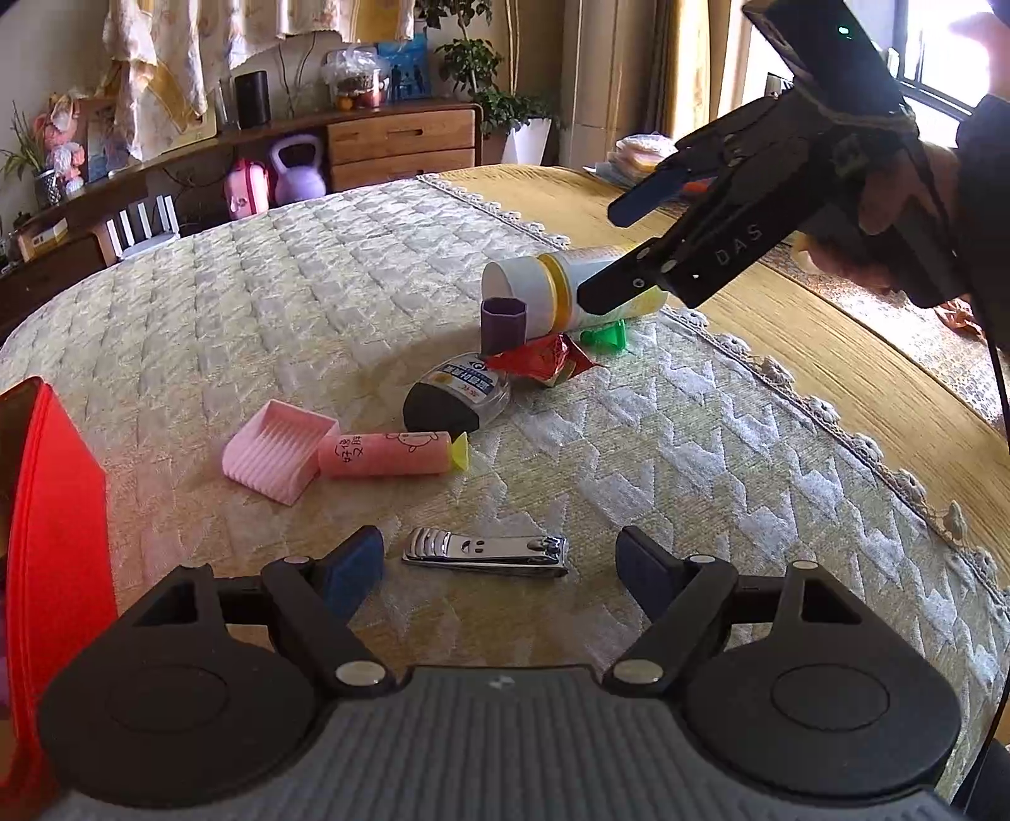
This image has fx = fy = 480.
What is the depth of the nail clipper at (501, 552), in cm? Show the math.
Physical size ≈ 5.6 cm
Edges: (405, 546), (567, 557)
Apparent size = √((567 − 405)² + (557 − 546)²) = 162 px
Distance = focal length × physical size / apparent size = 480 × 5.6 / 162 = 16.6 cm
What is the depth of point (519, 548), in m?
0.16
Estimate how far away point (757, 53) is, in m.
1.17
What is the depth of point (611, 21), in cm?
119.0
